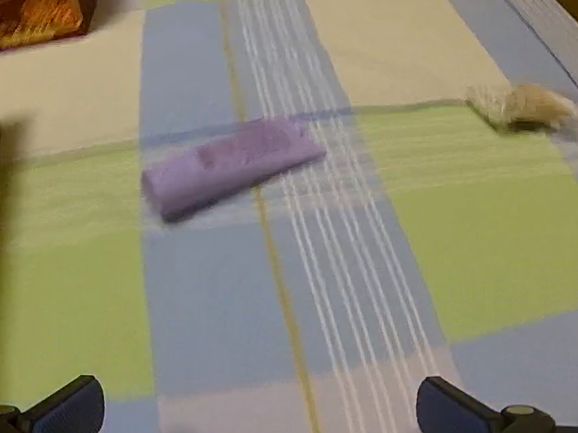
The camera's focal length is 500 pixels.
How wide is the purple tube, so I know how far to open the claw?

approx. 3.3 centimeters

